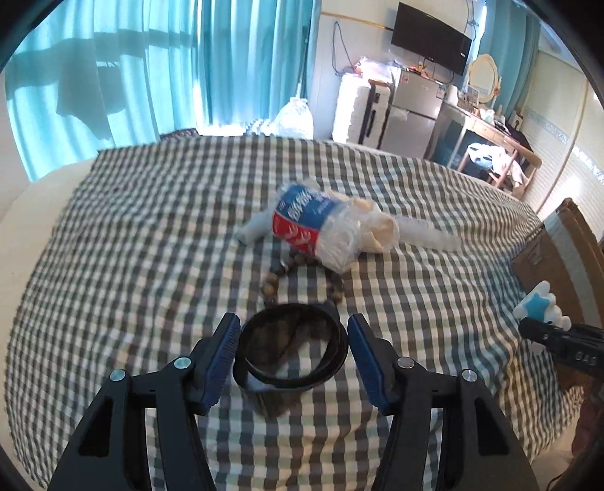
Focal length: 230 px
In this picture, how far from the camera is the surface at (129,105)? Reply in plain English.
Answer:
0.710m from the camera.
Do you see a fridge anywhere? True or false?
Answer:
true
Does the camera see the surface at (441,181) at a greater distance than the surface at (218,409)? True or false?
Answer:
true
